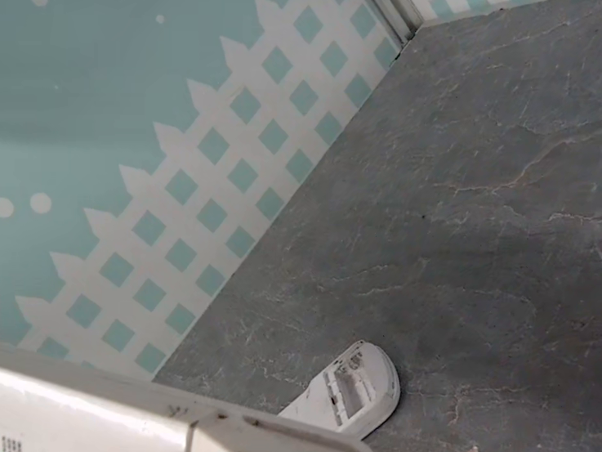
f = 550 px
[INFO] more distant: pixel (275, 44) or pixel (28, 395): pixel (275, 44)
[INFO] pixel (390, 105) depth estimate: 23.4 inches
[INFO] distant one of pixel (471, 395), pixel (69, 251): pixel (69, 251)
[INFO] pixel (6, 143) distance from viewpoint: 23.1 inches
[INFO] pixel (276, 424) depth from viewpoint: 4.2 inches
